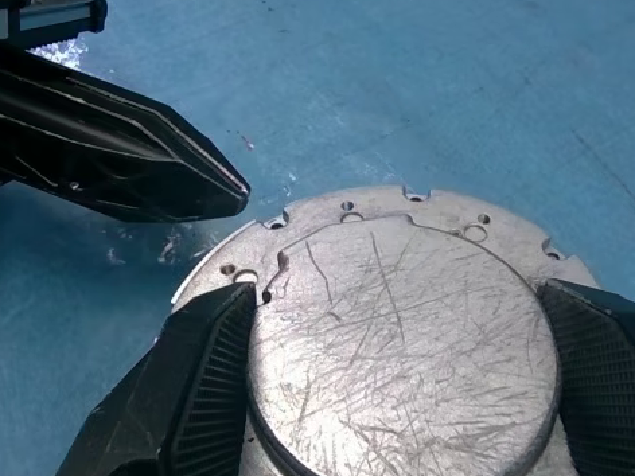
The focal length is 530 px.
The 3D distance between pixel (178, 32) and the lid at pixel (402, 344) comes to 196 mm.
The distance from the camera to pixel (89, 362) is 143 mm.
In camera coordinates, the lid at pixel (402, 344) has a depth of 91 mm.
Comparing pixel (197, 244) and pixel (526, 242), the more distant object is pixel (197, 244).
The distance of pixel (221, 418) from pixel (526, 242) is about 72 mm.
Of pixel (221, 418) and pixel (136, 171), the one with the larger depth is pixel (136, 171).
